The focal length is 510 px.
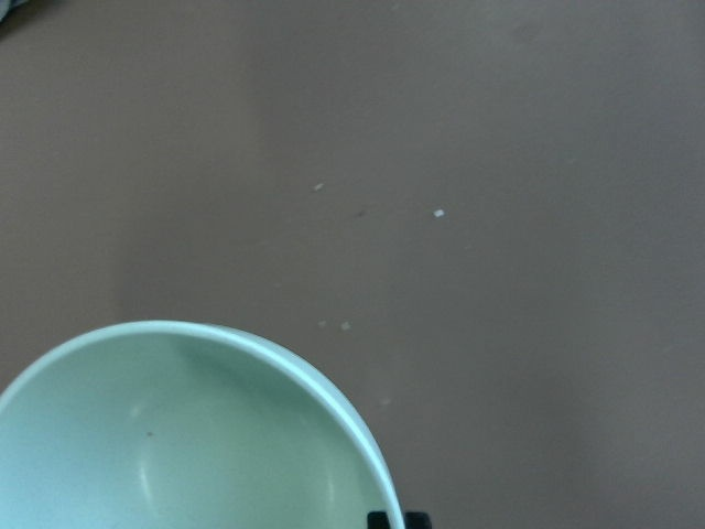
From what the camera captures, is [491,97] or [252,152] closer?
[491,97]

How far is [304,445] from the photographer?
19.8 cm

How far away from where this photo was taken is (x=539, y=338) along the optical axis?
0.228 meters

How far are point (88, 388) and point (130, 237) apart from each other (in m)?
0.111

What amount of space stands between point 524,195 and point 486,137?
32 mm

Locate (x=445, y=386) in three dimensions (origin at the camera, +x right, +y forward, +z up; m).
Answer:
(0.043, 0.238, -0.058)

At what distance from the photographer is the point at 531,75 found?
0.227 m

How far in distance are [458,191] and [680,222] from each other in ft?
0.306

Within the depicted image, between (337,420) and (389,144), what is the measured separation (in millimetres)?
127

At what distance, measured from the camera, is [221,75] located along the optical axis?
0.260m

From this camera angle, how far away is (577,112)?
223 millimetres

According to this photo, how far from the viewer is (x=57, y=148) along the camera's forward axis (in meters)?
0.282

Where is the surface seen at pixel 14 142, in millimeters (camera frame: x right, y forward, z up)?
(-192, 288, 68)

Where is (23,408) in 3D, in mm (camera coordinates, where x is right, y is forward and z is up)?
(-114, 175, -50)

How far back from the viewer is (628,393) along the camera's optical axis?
22.0 centimetres

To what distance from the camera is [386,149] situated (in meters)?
0.242

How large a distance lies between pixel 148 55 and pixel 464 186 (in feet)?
0.588

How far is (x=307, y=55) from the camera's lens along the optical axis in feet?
0.819

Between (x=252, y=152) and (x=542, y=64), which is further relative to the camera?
(x=252, y=152)

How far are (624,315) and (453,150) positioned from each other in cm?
10.4
